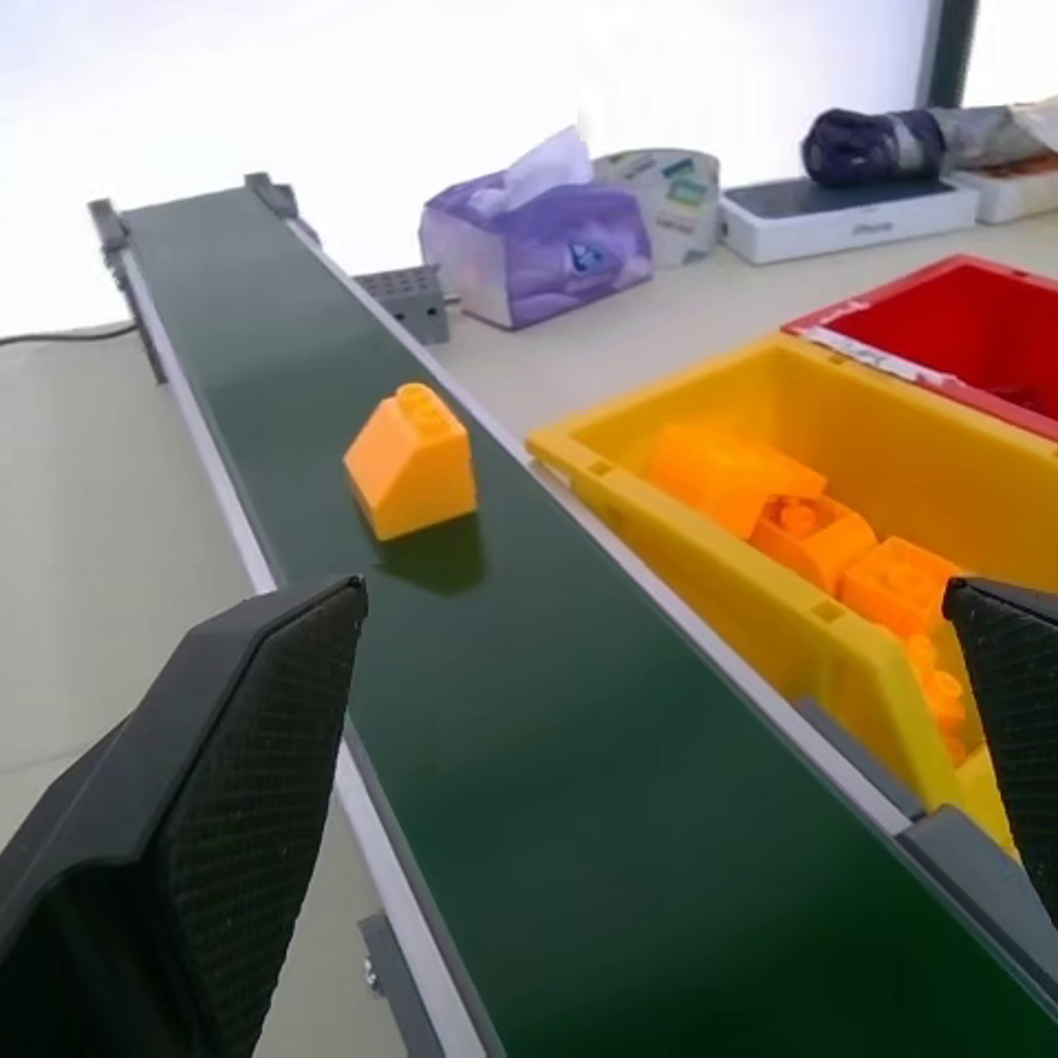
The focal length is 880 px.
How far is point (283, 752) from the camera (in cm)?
7.6
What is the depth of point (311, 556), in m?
0.237
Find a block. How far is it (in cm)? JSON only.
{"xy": [411, 461], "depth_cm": 23.4}
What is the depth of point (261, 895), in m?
0.071
